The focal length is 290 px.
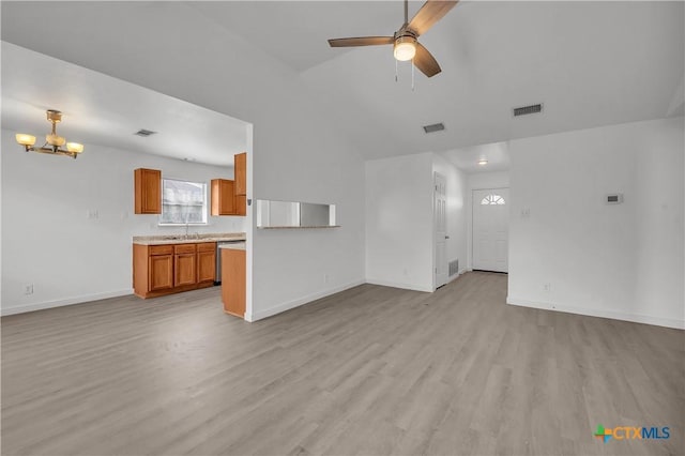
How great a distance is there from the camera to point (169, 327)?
351 centimetres

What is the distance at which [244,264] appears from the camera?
154 inches

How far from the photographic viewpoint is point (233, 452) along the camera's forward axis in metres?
1.60

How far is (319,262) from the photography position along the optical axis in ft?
16.0

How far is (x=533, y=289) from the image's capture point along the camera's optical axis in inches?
174

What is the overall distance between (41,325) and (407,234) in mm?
5484

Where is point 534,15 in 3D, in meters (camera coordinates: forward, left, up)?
(2.71, -1.82, 2.01)

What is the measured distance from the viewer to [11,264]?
13.1 ft

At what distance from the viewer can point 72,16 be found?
85.8 inches

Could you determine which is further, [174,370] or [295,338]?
[295,338]

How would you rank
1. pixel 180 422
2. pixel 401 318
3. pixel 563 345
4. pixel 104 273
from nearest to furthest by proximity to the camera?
pixel 180 422, pixel 563 345, pixel 401 318, pixel 104 273

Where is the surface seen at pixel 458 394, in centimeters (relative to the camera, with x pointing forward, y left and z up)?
(217, -88, -126)

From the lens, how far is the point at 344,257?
18.0 feet

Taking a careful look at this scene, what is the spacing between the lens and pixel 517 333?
337cm

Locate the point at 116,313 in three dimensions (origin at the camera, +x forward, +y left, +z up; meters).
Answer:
(4.05, 3.20, -1.20)

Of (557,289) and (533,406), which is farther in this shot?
(557,289)

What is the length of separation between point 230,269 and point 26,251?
117 inches

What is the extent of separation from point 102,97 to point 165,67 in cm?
87

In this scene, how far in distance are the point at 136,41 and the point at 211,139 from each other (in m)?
1.95

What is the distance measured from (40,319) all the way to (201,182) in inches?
137

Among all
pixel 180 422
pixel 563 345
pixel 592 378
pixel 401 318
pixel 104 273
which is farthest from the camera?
pixel 104 273

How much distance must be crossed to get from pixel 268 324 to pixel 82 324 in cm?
230
